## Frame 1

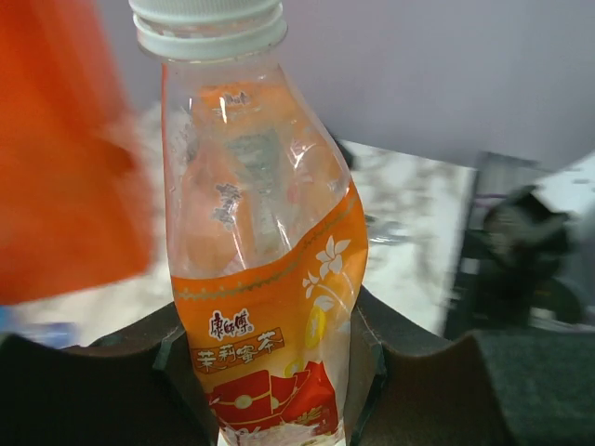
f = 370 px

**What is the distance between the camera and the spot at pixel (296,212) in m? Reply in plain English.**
By my estimate, the spot at pixel (296,212) is 0.089 meters from the camera.

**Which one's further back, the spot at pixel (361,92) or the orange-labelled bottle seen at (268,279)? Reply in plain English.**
When the spot at pixel (361,92) and the orange-labelled bottle seen at (268,279) are compared by camera distance, the farther is the spot at pixel (361,92).

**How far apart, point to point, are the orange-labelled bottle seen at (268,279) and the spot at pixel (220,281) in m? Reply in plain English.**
Going straight from the orange-labelled bottle seen at (268,279) to the spot at pixel (220,281) covers 0.011 meters.

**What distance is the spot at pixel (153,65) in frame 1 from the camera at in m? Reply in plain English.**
The spot at pixel (153,65) in frame 1 sits 0.834 meters from the camera.

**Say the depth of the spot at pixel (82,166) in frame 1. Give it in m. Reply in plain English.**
The image puts the spot at pixel (82,166) in frame 1 at a depth of 0.374 meters.

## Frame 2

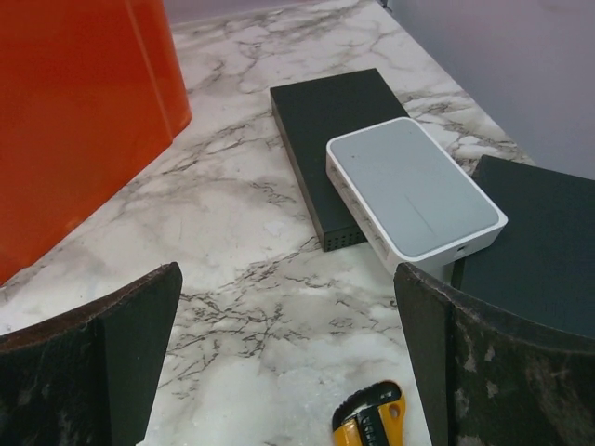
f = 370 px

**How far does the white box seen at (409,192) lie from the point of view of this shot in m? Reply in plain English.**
The white box seen at (409,192) is at a depth of 0.216 meters.

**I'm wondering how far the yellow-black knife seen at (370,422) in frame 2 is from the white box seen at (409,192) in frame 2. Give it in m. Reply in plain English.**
Going straight from the white box seen at (409,192) in frame 2 to the yellow-black knife seen at (370,422) in frame 2 covers 0.126 meters.

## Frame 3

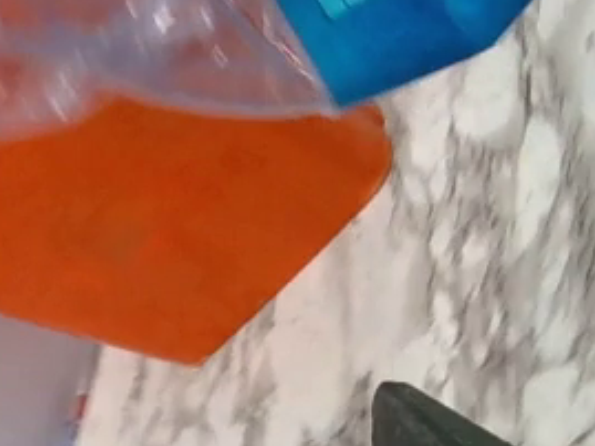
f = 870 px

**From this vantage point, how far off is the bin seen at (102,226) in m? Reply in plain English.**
The bin seen at (102,226) has a depth from the camera of 0.513 meters.

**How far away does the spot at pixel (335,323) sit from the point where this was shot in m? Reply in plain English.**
Looking through the camera, the spot at pixel (335,323) is about 0.528 meters away.

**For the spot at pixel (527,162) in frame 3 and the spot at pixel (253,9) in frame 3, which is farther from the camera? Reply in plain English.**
Of the spot at pixel (527,162) in frame 3 and the spot at pixel (253,9) in frame 3, the camera is farther from the spot at pixel (527,162) in frame 3.

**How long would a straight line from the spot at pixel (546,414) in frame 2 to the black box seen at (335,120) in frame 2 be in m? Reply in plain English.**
In the real scene, the spot at pixel (546,414) in frame 2 and the black box seen at (335,120) in frame 2 are separated by 0.257 meters, point to point.

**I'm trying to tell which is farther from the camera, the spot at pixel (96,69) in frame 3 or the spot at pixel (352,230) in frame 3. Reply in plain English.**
Between the spot at pixel (96,69) in frame 3 and the spot at pixel (352,230) in frame 3, the one lying at greater depth is the spot at pixel (352,230) in frame 3.

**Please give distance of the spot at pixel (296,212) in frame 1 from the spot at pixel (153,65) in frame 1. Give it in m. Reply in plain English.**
Taking depth into account, the spot at pixel (296,212) in frame 1 and the spot at pixel (153,65) in frame 1 are 0.899 meters apart.

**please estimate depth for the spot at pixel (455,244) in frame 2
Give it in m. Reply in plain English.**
From where the picture was taken, the spot at pixel (455,244) in frame 2 is about 0.195 meters away.

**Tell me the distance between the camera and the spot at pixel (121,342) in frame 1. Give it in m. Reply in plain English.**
The spot at pixel (121,342) in frame 1 appears at a camera distance of 0.073 meters.

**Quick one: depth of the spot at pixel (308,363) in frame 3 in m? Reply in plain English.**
The camera sees the spot at pixel (308,363) in frame 3 at a depth of 0.530 meters.

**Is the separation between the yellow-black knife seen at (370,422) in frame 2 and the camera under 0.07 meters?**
No.

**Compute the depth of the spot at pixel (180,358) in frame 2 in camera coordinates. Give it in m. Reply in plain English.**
Seen from the camera, the spot at pixel (180,358) in frame 2 lies at a depth of 0.212 meters.

